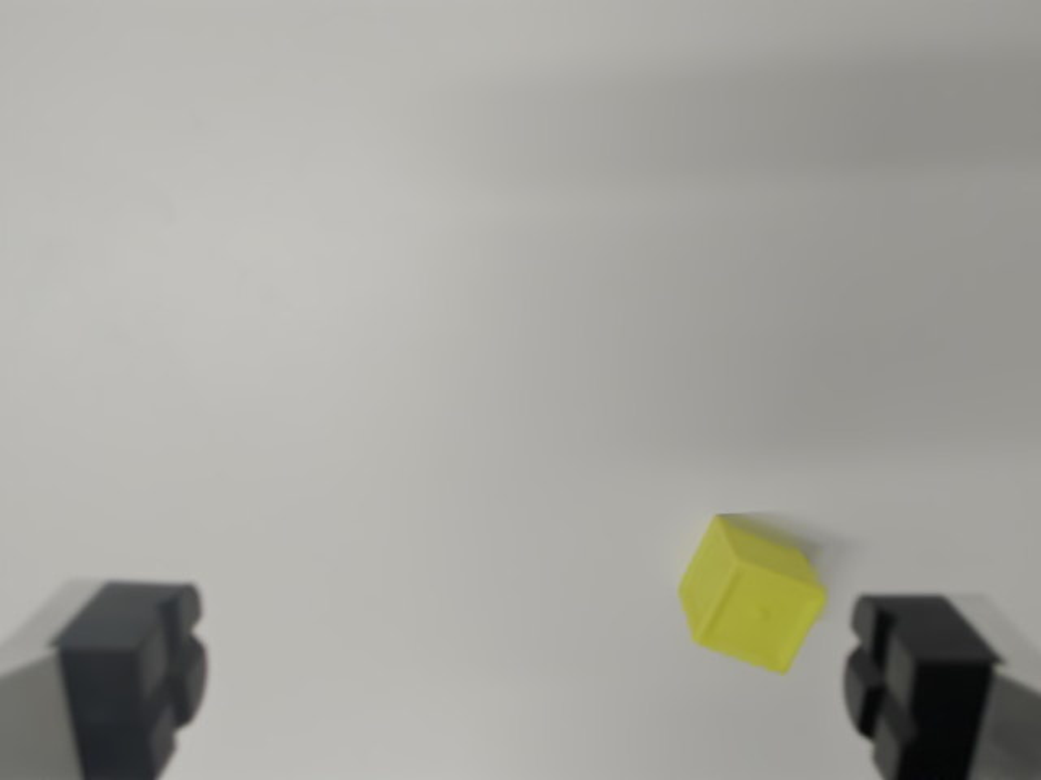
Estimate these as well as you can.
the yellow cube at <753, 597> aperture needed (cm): 7
